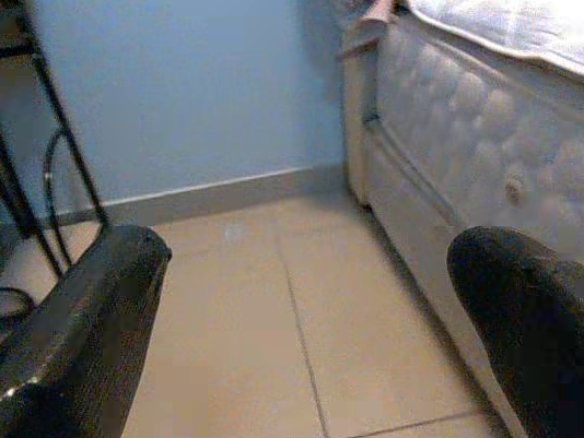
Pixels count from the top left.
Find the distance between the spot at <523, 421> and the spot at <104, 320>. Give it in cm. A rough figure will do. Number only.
8

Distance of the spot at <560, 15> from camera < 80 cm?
Yep.

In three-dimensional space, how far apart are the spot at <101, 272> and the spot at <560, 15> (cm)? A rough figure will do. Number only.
50

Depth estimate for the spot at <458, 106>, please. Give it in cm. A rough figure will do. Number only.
57

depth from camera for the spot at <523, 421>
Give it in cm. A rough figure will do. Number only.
8

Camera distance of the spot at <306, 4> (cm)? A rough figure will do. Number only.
100

